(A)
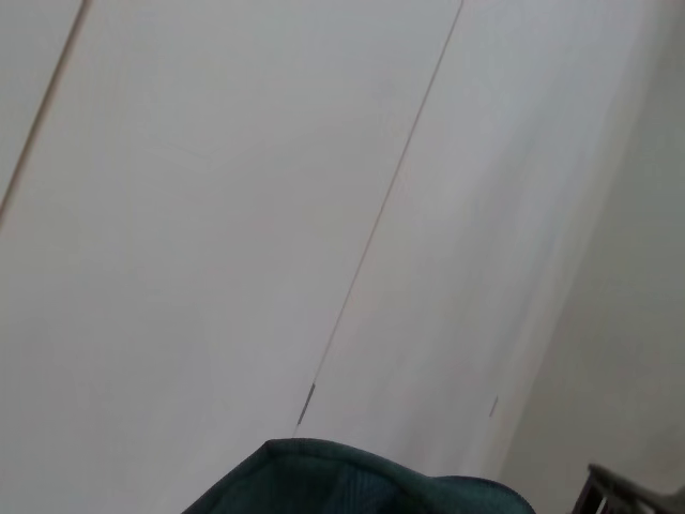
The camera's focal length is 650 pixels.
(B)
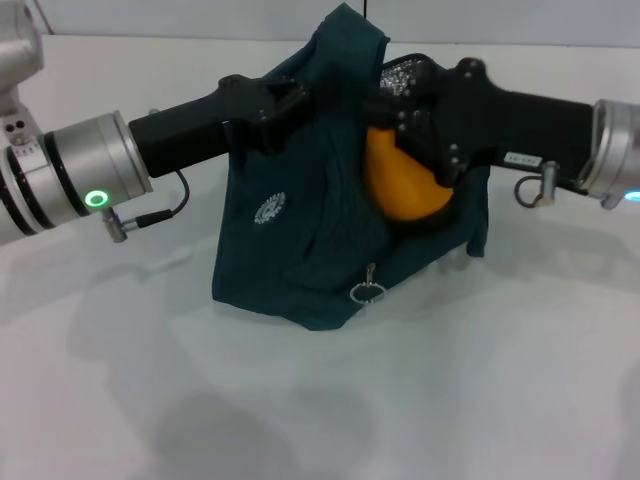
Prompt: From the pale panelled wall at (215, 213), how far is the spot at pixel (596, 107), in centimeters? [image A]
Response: I'd say 94.3cm.

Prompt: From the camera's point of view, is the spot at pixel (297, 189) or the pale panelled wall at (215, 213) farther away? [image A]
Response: The spot at pixel (297, 189).

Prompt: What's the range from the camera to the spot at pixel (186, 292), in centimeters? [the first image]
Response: That's 43.5cm.

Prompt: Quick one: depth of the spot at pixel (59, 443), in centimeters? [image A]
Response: Roughly 38.7cm from the viewpoint.

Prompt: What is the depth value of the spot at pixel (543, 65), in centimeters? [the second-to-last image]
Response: About 86.7cm.

